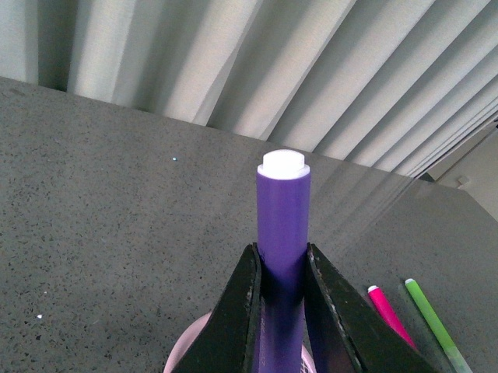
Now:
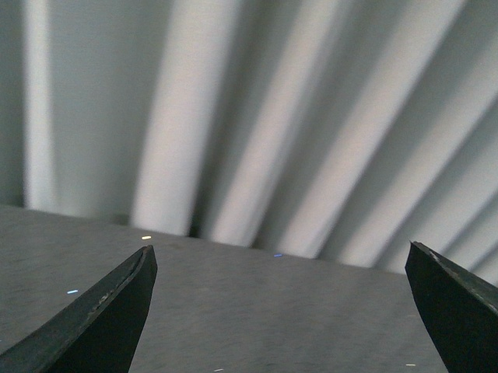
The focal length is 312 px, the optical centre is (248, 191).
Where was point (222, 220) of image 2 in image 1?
[84, 65]
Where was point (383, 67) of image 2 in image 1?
out of view
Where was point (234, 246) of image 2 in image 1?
[106, 103]
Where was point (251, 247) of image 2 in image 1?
[129, 109]
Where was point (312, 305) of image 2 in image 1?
[193, 165]
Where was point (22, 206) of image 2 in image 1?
out of view
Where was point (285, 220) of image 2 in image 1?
[169, 77]
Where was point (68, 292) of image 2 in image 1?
out of view
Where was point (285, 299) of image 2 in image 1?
[163, 158]
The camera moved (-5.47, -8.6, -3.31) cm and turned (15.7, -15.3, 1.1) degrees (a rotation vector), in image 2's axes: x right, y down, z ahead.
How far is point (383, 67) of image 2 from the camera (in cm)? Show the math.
Same point in image 1: out of view, so can't triangulate
Estimated depth ≈ 39.3 cm
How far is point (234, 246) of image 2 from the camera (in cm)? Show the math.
Same point in image 1: (106, 103)
Lens distortion: small
Without the rotation = (106, 103) rotated by (-15.7, 15.3, -1.1) degrees = (200, 196)
Disparity in y = 196 − 246 = -50 px
Pixels from centre = 196 − 191 = 5 px
Depth = (focal length × move down − pixels from centre × move ahead) / disparity = (312 × (-8.6) − 5 × (-3.31)) / (-50) = (-2683.2 − (-16.55)) / (-50) = -2666.65 / (-50) = 53.3 cm
